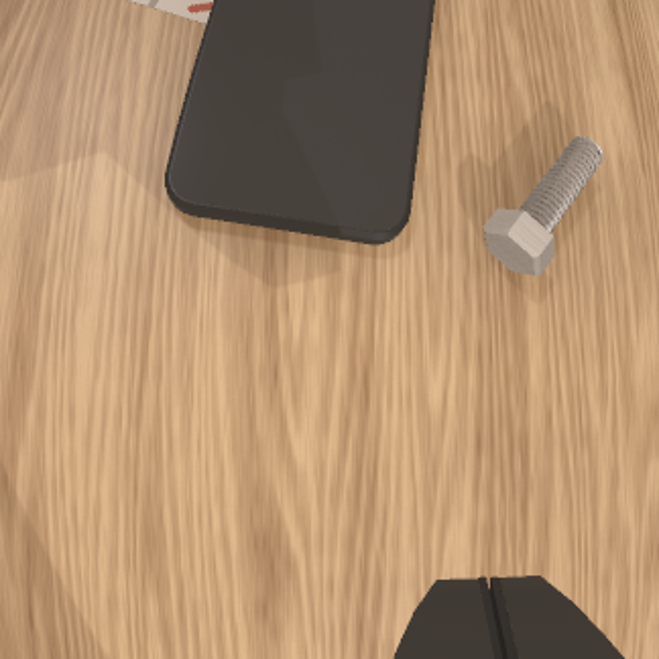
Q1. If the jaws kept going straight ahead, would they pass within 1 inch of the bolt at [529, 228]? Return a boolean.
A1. false

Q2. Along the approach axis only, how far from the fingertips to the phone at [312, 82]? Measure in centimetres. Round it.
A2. 8 centimetres forward.

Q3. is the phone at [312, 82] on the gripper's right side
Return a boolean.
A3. false

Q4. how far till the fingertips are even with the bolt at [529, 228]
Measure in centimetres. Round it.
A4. Roughly 7 centimetres.

